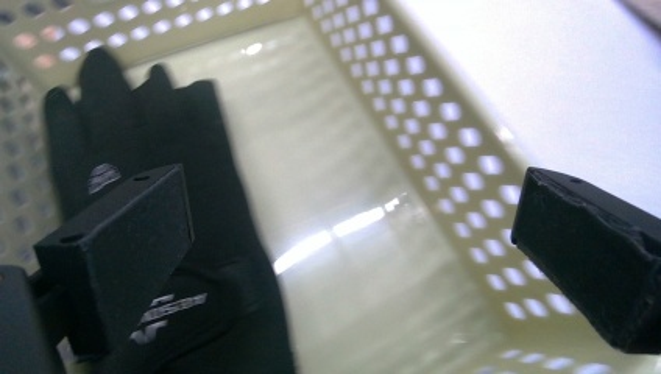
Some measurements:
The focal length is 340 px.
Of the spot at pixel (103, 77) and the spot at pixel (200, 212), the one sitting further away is the spot at pixel (103, 77).
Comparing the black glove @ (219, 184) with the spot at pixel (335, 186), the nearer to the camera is the black glove @ (219, 184).
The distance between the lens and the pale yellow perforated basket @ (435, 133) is 17 cm.
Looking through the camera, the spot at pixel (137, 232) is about 7 cm away.
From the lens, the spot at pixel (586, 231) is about 6 cm away.
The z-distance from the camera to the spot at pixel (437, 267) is 19 cm.
